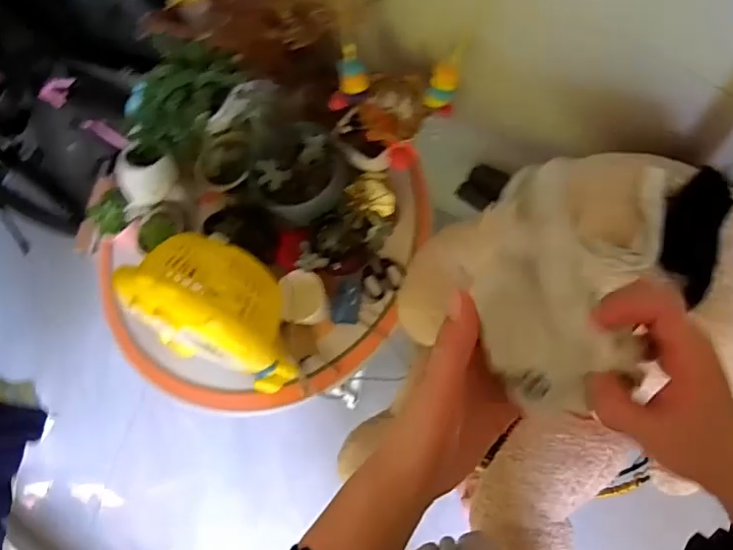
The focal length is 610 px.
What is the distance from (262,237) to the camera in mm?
853

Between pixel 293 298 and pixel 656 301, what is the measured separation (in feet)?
1.922

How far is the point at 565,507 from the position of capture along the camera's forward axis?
85.1 cm

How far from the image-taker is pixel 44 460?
5.019 ft

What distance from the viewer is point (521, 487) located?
868 mm

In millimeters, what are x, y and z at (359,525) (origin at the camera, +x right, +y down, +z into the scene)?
(-5, 134, 307)

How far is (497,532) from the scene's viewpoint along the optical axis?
0.871 meters

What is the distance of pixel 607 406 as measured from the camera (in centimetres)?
28.9

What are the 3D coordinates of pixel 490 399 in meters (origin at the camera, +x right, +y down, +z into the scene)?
(0.067, 0.067, 0.320)

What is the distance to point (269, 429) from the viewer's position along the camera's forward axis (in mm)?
1339

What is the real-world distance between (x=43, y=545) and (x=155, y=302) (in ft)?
3.504

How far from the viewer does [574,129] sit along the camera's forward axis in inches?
29.32

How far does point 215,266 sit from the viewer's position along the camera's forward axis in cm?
71.5

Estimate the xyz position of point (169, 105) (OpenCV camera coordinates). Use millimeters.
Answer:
(-282, -252, 823)
